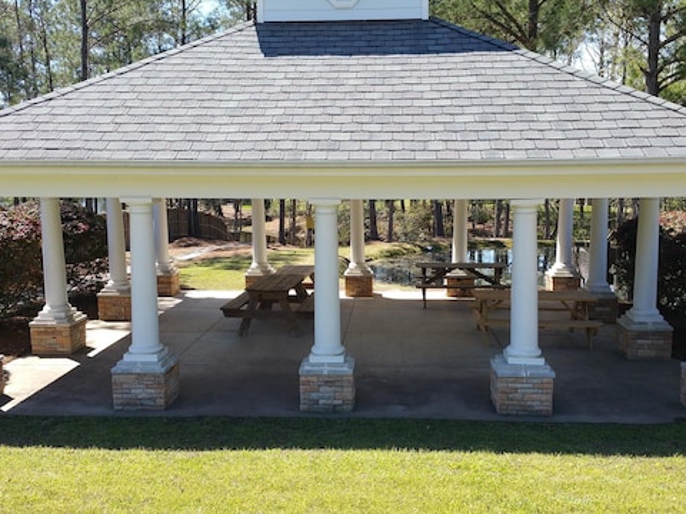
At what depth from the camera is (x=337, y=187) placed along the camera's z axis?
7.41 meters

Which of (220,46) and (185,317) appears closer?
(220,46)

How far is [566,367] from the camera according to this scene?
9.27 metres

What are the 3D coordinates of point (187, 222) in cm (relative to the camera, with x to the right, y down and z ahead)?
(-762, -172, 3059)

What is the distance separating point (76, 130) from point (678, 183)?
7155 mm

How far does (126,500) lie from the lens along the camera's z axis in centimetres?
545

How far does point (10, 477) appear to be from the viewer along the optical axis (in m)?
5.89

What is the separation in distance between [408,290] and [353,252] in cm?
192

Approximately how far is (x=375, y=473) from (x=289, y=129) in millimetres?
4119

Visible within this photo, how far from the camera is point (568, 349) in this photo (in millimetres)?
10247

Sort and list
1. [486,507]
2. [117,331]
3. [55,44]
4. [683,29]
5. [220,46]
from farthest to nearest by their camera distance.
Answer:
[55,44]
[683,29]
[117,331]
[220,46]
[486,507]

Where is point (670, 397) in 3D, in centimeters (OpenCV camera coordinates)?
(426, 183, 802)

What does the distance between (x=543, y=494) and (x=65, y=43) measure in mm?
31930

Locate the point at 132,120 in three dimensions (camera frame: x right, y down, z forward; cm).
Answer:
(-266, -172, 786)

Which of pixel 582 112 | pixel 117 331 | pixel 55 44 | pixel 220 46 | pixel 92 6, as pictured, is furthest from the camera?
pixel 55 44

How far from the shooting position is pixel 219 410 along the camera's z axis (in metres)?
7.74

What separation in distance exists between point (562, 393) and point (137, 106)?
6769mm

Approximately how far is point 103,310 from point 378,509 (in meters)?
8.87

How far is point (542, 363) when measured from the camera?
748 centimetres

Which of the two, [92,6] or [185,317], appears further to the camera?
[92,6]

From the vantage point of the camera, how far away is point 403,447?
6506 mm

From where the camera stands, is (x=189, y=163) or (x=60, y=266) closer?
(x=189, y=163)

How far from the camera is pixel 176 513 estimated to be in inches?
206
